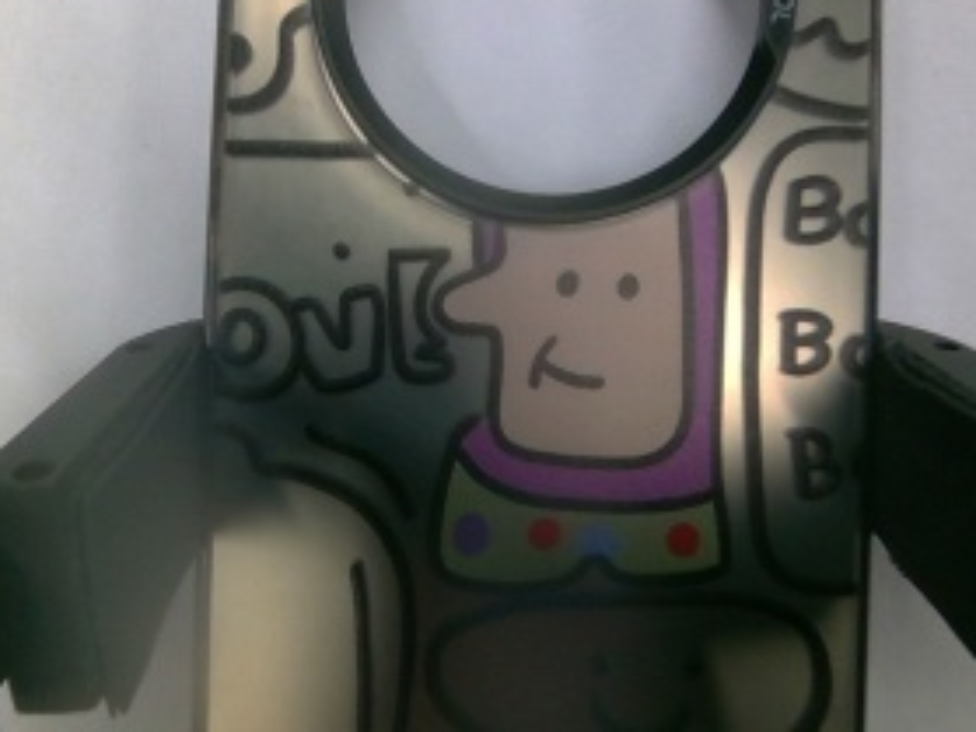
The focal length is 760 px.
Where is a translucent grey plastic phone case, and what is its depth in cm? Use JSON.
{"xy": [536, 544], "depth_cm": 7.7}
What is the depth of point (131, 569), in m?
0.067
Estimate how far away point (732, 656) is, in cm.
7.7
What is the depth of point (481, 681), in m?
0.078
